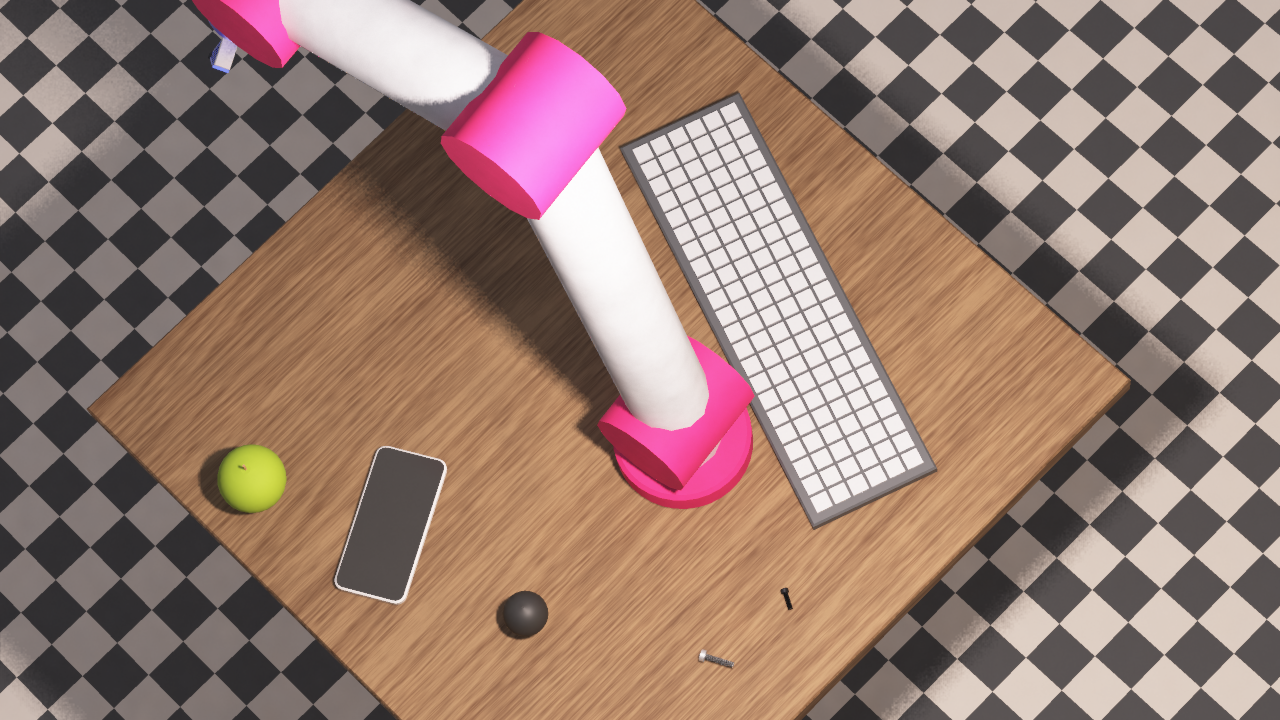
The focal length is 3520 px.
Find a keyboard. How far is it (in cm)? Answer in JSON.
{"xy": [778, 311], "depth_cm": 338.0}
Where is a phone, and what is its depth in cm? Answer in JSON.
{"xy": [391, 525], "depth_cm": 334.9}
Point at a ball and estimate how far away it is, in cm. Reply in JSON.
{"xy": [525, 613], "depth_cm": 327.3}
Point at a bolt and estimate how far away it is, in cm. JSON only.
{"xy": [714, 659], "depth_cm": 327.7}
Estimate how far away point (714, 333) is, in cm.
338.0
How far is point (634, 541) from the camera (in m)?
3.331
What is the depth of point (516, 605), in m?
3.276
